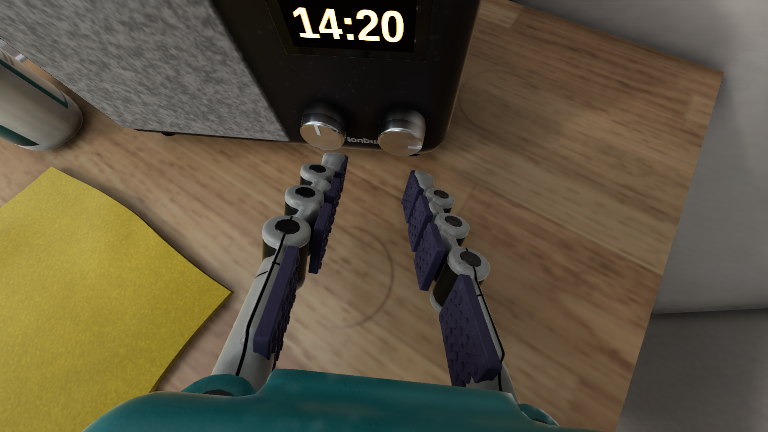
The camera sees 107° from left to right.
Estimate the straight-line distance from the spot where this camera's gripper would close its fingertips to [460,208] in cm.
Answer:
8.5

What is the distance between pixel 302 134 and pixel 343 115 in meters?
0.027

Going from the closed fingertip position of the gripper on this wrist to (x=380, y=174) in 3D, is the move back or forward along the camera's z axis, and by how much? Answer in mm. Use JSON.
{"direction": "forward", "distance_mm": 73}

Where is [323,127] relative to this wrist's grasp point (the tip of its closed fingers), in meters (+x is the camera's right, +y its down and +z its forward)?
(-0.030, -0.039, 0.010)

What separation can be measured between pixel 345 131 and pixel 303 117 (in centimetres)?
2.5

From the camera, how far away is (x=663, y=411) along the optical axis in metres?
0.491

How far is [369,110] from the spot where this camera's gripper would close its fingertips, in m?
0.053

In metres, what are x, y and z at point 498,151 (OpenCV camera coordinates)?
(0.091, -0.051, 0.225)

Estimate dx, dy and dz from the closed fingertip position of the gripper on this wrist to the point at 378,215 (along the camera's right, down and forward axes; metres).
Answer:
(0.000, 0.010, 0.061)

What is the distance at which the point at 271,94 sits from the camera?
0.163m

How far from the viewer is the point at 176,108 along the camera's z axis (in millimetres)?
183

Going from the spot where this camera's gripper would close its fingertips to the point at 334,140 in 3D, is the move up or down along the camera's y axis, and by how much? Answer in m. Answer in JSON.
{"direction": "up", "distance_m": 0.035}

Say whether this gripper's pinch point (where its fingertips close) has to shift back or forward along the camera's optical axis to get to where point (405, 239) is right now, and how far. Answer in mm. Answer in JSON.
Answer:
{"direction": "forward", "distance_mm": 53}

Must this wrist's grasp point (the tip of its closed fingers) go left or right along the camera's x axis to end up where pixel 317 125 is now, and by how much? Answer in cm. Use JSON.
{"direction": "left", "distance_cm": 3.3}

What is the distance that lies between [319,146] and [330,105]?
27mm

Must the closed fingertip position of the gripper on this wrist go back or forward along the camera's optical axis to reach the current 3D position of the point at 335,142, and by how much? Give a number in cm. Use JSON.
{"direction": "forward", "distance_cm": 2.2}

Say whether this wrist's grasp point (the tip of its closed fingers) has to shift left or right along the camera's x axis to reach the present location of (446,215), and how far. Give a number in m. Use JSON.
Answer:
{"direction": "right", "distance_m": 0.031}

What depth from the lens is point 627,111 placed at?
234 millimetres

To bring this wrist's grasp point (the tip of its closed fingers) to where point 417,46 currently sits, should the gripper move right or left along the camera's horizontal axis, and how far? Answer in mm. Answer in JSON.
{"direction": "right", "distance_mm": 19}

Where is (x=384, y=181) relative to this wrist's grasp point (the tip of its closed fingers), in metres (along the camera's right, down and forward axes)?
(0.005, -0.016, 0.071)
